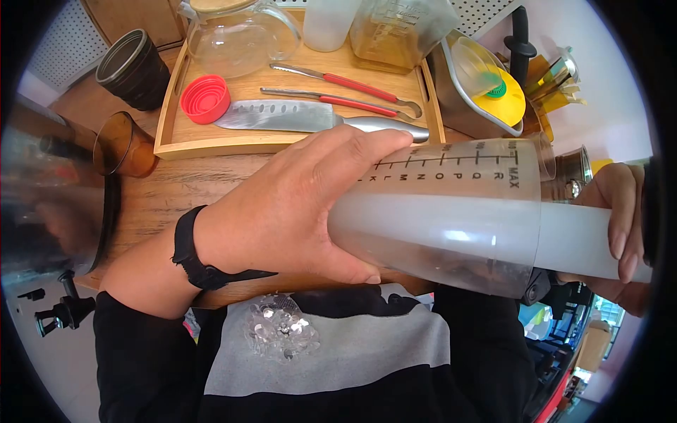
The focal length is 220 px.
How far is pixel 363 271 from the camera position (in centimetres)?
14.2

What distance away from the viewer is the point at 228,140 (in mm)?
213

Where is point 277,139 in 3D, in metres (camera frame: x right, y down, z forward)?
(-0.052, -0.076, 0.218)

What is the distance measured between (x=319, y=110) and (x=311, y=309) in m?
0.226

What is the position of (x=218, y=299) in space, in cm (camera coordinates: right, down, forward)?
(-14.1, 11.5, 24.2)

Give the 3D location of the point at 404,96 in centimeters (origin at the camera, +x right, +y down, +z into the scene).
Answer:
(11.6, -17.2, 27.6)

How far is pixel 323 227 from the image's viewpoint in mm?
139

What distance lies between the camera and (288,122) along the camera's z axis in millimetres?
242

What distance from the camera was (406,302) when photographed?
0.661 ft

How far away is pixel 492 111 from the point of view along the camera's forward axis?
0.854ft

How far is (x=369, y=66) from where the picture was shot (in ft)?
0.862

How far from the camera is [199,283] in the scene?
14.7cm

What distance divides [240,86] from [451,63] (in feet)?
0.949

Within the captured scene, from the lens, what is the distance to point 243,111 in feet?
0.777
